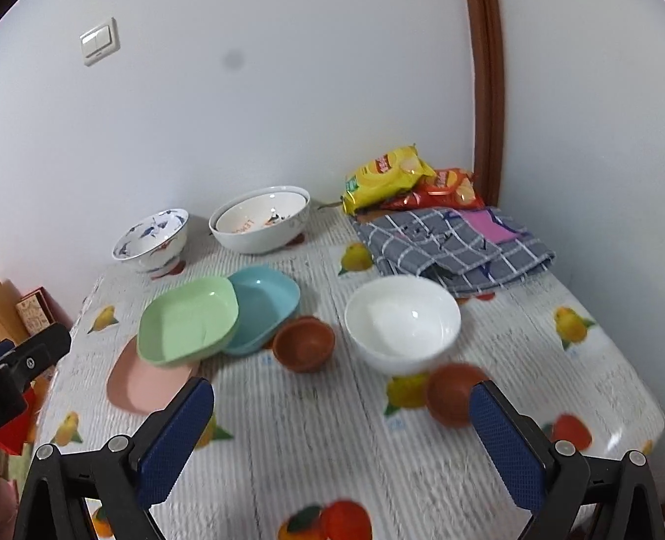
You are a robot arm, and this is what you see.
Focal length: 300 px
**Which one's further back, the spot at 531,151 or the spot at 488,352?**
The spot at 531,151.

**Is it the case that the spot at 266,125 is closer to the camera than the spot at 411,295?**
No.

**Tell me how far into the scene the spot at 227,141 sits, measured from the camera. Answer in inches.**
~22.2 inches.

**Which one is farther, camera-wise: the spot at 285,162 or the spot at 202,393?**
The spot at 285,162.

